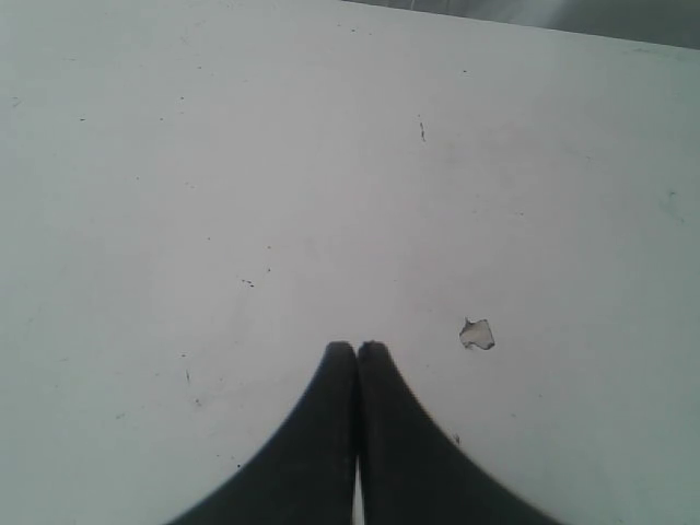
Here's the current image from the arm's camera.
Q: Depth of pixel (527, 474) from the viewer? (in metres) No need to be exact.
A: ~0.25 metres
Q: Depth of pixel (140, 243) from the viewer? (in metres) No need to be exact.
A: ~0.32 metres
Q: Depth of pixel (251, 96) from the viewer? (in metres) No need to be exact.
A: ~0.44 metres
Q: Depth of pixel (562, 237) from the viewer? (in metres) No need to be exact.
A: ~0.38 metres
